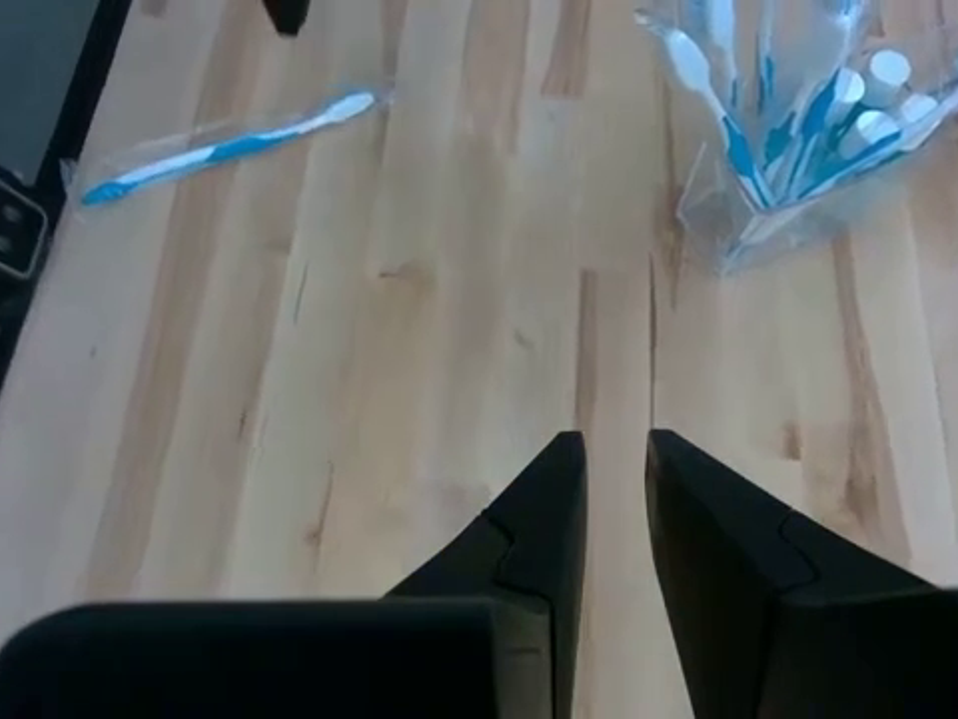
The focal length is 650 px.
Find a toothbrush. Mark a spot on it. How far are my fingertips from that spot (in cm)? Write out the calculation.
Where the fingertips would meet: pixel (628, 465), depth ≈ 10.9 cm
Toothbrush: pixel (358, 100), depth ≈ 42.9 cm
Ahead = object depth - fingertip depth = 42.9 - 10.9 = 32.0 cm
Right of the fingertips ≈ -14.8 cm
Down from the fingertips ≈ -18.7 cm
Straight-line distance = √(ahead² + right² + down²) = √(32.0² + (-14.8)² + (-18.7)²) = 39.9 cm
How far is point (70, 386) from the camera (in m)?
0.356
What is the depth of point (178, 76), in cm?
42.5
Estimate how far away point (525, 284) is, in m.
0.396
